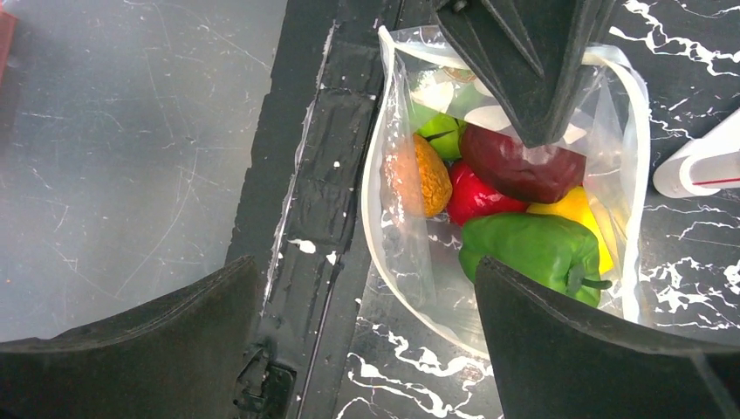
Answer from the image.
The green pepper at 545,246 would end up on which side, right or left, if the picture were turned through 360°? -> right
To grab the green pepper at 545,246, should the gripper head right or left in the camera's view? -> right
